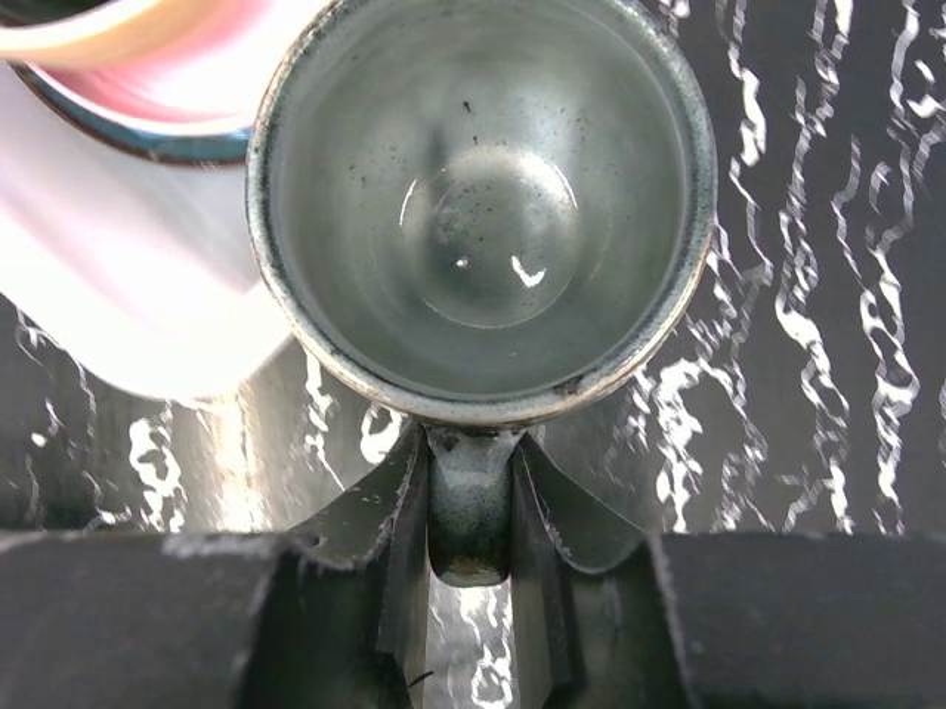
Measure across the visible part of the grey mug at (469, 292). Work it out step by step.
Actual size ≈ 7.2 cm
Opposite edges: (272, 292), (691, 292)
Size in pixels = 691 - 272 = 419 px
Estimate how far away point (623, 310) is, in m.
0.11
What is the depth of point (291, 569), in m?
0.04
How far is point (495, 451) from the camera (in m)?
0.12
